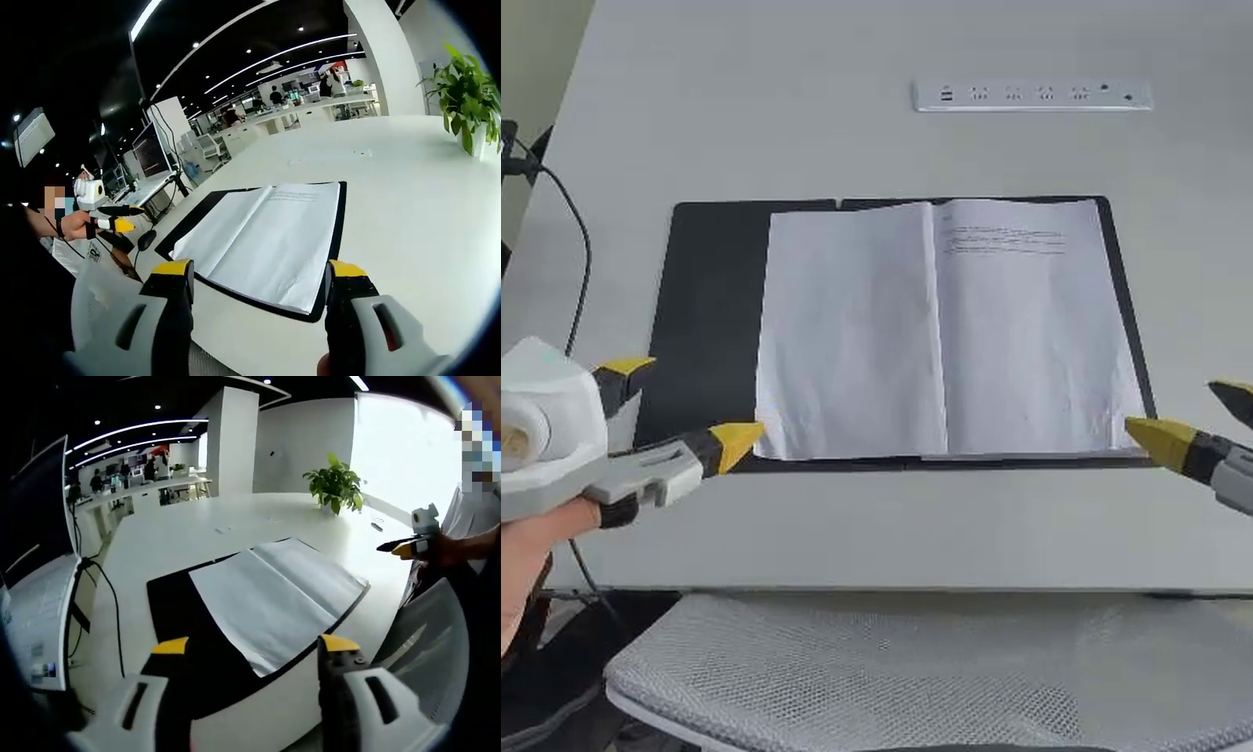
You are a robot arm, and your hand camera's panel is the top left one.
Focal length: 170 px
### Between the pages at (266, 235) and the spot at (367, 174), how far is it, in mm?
Around 292 mm, point to point.

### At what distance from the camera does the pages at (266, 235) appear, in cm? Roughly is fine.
About 30 cm from the camera.

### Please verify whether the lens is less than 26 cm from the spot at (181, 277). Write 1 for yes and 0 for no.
1

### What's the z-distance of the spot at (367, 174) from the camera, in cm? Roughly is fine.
Approximately 35 cm.

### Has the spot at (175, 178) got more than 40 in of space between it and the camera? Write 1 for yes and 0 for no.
0

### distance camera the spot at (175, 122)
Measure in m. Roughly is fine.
4.01 m.

